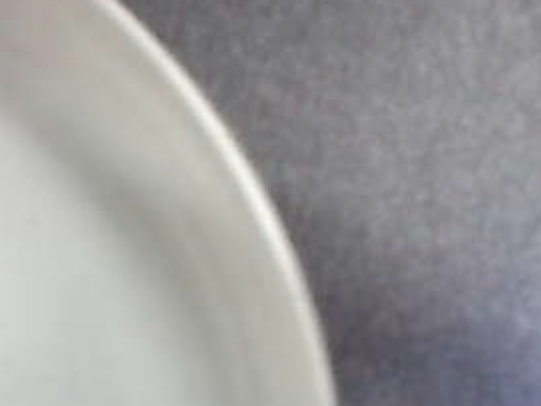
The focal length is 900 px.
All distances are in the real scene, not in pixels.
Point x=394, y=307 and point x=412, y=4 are 58 mm apart.
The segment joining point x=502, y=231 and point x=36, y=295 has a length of 87 mm.
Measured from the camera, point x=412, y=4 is 179 mm away.
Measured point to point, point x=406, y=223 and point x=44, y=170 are 67 mm apart.
